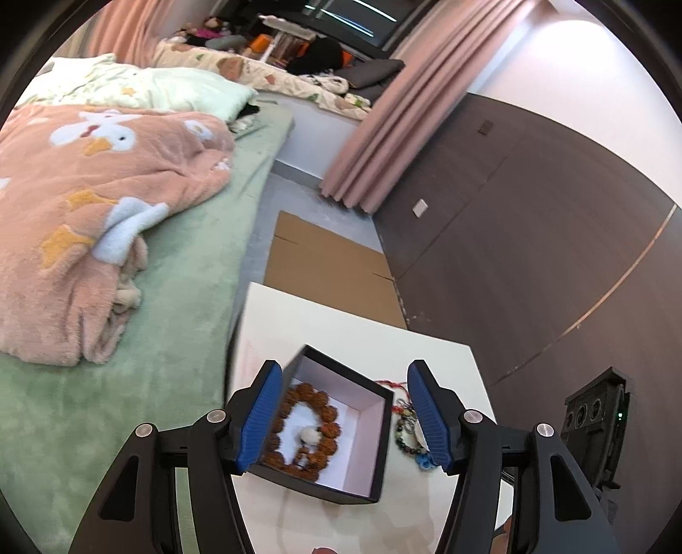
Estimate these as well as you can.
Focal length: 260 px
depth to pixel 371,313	1149 mm
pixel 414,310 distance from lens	1208 mm
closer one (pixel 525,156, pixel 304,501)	pixel 304,501
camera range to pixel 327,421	238 mm
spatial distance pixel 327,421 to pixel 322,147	1645 mm
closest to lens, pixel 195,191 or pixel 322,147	pixel 195,191
